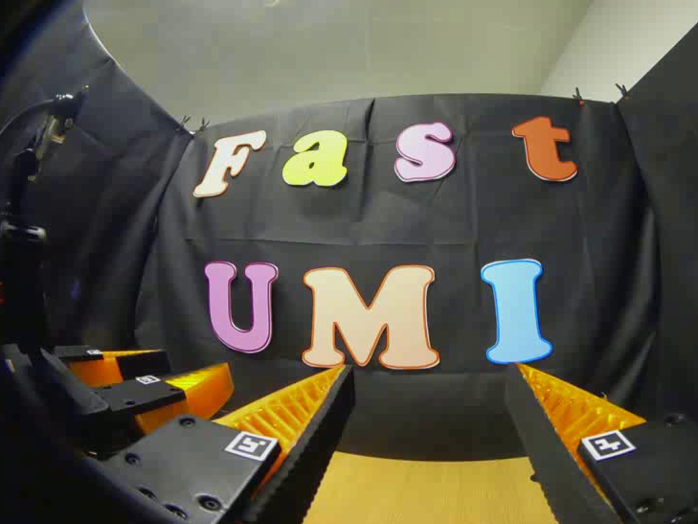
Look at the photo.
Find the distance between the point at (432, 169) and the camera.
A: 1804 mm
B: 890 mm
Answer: B
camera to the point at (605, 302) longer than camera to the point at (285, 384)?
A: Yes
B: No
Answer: B
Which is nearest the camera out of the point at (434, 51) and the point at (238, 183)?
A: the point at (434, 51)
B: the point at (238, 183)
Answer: B
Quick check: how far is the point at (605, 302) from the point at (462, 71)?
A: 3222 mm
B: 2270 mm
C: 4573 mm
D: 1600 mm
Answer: B
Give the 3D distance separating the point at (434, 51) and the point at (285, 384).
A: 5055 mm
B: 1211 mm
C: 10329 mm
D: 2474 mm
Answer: D
